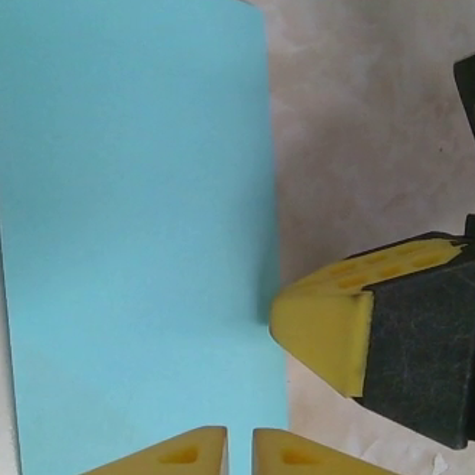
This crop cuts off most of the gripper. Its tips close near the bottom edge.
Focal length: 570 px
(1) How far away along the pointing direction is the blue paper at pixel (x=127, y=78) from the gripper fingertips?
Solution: 10.7 centimetres.
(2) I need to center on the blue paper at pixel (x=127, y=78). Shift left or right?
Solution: Left.
